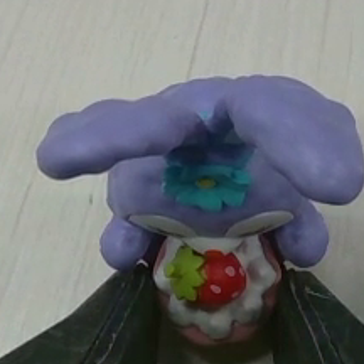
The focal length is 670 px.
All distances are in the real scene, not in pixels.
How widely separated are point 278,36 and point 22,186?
0.266 feet

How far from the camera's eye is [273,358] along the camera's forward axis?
87 mm

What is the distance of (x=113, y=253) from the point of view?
12.3 cm

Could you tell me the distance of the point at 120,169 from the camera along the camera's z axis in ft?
0.375

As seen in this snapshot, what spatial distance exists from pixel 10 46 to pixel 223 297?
0.111 metres

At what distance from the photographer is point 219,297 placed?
11.8 cm

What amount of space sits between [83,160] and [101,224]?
0.232ft

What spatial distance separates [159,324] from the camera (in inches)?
3.96

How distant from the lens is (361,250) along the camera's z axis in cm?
15.5

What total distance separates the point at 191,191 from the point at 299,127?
27 millimetres

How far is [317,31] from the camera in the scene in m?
0.185

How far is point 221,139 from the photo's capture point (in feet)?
0.350

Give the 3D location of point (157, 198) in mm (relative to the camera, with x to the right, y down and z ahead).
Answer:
(-4, 3, 113)

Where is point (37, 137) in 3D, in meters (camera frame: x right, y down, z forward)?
(-0.038, -0.012, 0.179)

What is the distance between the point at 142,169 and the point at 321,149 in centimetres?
3.6

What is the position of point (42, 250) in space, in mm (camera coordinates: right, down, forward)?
(-34, 17, 164)

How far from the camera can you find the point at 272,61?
7.15 inches
